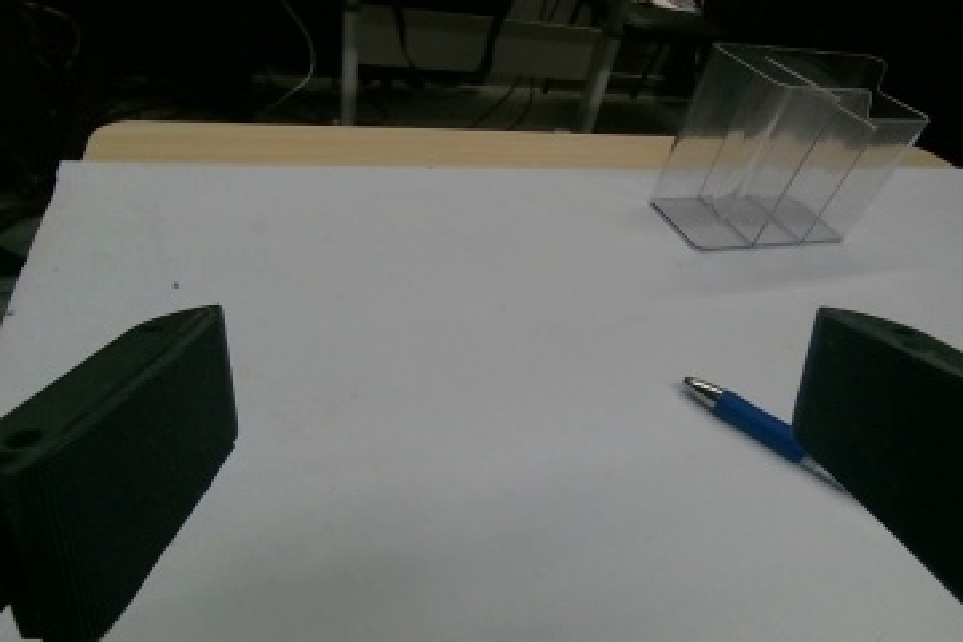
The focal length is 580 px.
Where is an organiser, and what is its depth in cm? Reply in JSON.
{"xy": [795, 137], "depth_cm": 31.6}
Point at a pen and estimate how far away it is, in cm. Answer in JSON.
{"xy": [728, 407], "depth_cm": 24.4}
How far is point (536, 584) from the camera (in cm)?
18.2
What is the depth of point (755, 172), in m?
0.326
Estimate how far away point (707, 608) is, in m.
0.185
